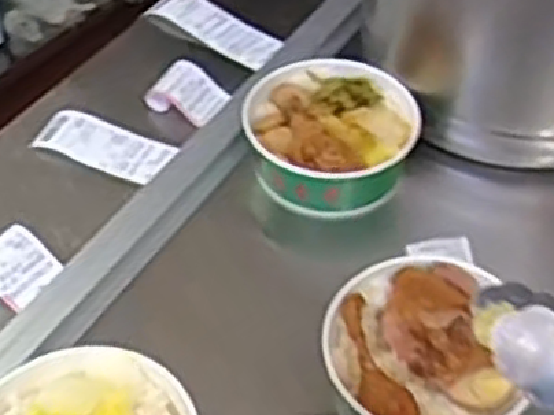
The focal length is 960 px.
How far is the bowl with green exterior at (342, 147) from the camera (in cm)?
91.7
